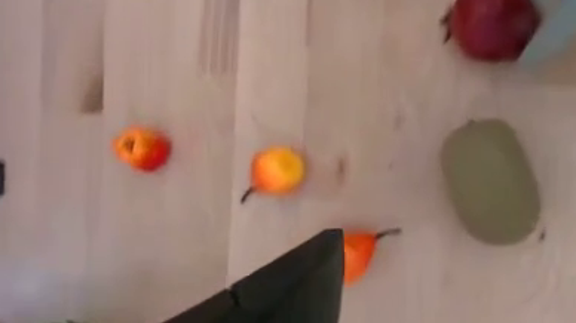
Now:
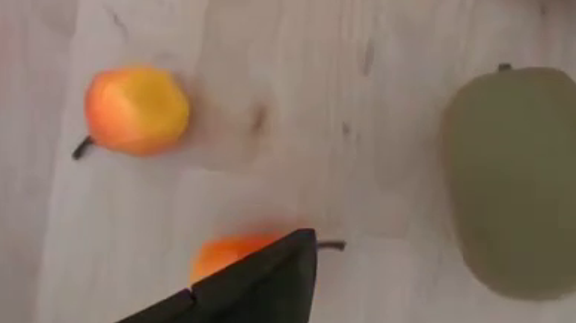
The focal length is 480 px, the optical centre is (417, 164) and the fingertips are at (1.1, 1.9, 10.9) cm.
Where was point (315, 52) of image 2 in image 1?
[367, 125]
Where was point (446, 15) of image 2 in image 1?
[438, 94]
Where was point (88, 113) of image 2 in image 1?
[253, 175]
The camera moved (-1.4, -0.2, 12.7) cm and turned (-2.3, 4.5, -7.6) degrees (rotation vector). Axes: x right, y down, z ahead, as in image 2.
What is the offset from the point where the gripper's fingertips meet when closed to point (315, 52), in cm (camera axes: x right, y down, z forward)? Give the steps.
In image 1: (367, 125)
Lens distortion: small
Without the rotation = (367, 125) rotated by (2.3, -4.5, 7.6) degrees = (335, 96)
Shift in y = 96 − 52 = 44 px
Pixels from centre = 96 − 164 = -68 px
Depth = (focal length × move down − pixels from centre × move ahead) / shift = (480 × (-0.2) − (-68) × 12.7) / 44 = (-96 − (-863.6)) / 44 = 767.6 / 44 = 17.4 cm
Right of the camera = (x − centre x) × depth / focal length = (315 − 417) × 17.4 / 480 = -3.7 cm
Down from the camera = (y − centre y) × depth / focal length = (52 − 164) × 17.4 / 480 = -4.1 cm
Offset = (right, down, depth) − fingertips = (-3.7, -4.1, 17.4) − (1.1, 1.9, 10.9) = (-4.8, -6.0, 6.5) cm
Between the fingers? no
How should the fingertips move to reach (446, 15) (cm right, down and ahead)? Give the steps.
In image 1: (438, 94)
Lens distortion: small
Without the rotation = (438, 94) rotated by (2.3, -4.5, 7.6) degrees = (411, 75)
Shift in y = 75 − 15 = 60 px
Pixels from centre = 75 − 164 = -89 px
Depth = (focal length × move down − pixels from centre × move ahead) / shift = (480 × (-0.2) − (-89) × 12.7) / 60 = (-96 − (-1130.3)) / 60 = 1034.3 / 60 = 17.2 cm
Right of the camera = (x − centre x) × depth / focal length = (446 − 417) × 17.2 / 480 = 1.0 cm
Down from the camera = (y − centre y) × depth / focal length = (15 − 164) × 17.2 / 480 = -5.3 cm
Offset = (right, down, depth) − fingertips = (1.0, -5.3, 17.2) − (1.1, 1.9, 10.9) = (-0.1, -7.2, 6.3) cm
Between the fingers? no
